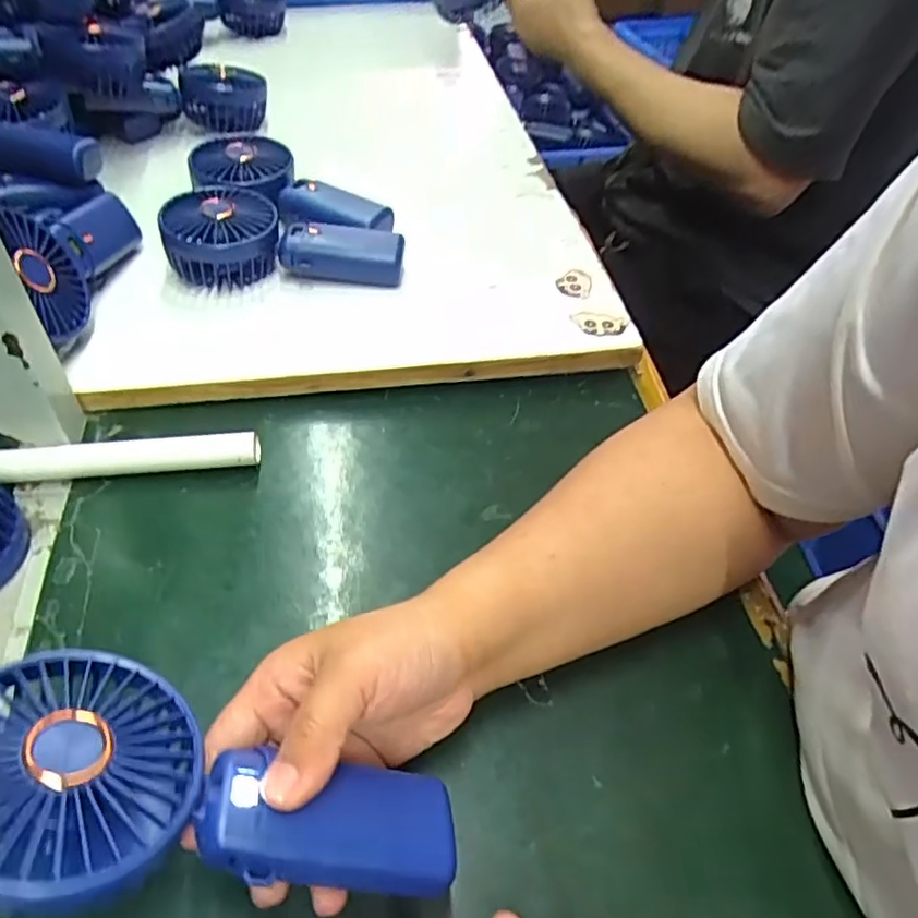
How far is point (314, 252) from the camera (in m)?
0.491
